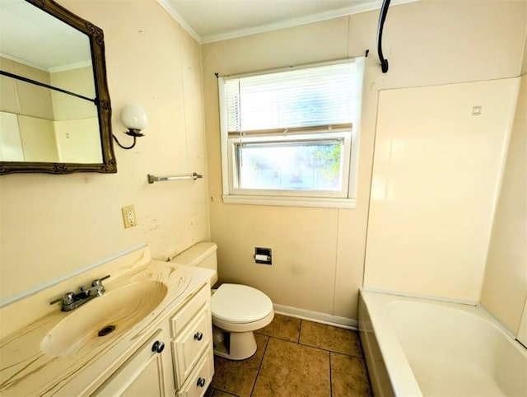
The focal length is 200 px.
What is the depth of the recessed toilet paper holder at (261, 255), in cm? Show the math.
Endpoints: (253, 256), (272, 256)
Physical size ~ 16.4 cm
Size in pixels = 272 - 253 = 19 px
Distance from the camera = focal length * physical size / size in pixels = 200 * 16.4 / 19 = 172.6 cm
